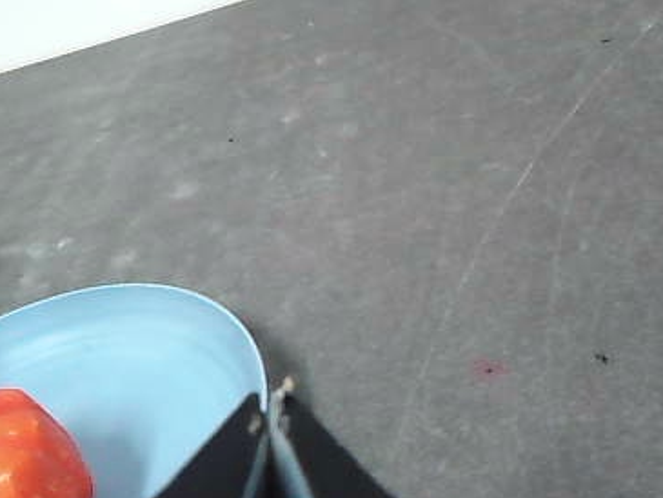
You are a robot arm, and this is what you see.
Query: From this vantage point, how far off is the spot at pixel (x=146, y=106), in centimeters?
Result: 60.8 centimeters.
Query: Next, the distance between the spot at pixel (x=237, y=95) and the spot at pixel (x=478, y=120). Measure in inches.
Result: 7.8 inches.
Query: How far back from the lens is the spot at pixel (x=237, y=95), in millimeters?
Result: 572 millimeters.
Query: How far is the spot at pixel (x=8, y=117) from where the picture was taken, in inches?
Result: 27.0 inches.
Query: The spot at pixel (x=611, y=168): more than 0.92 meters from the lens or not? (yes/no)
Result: No.
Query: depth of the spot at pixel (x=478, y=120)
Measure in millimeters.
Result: 443 millimeters.
